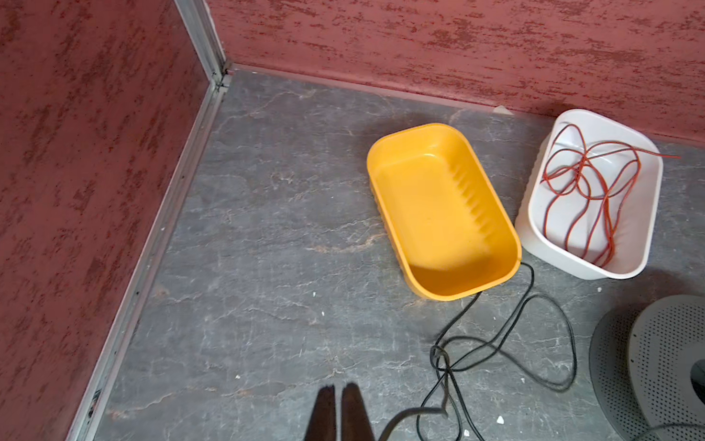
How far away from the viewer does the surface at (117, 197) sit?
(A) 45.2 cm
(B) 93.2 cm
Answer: (A) 45.2 cm
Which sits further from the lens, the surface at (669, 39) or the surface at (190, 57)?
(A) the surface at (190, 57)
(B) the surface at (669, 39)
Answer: (A) the surface at (190, 57)
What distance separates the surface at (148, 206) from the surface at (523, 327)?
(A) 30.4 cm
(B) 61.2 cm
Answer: (B) 61.2 cm
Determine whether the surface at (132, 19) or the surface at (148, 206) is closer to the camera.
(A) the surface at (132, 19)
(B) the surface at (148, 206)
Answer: (A) the surface at (132, 19)
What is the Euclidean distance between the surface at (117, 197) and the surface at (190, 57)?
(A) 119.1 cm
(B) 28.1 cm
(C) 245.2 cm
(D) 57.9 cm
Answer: (B) 28.1 cm
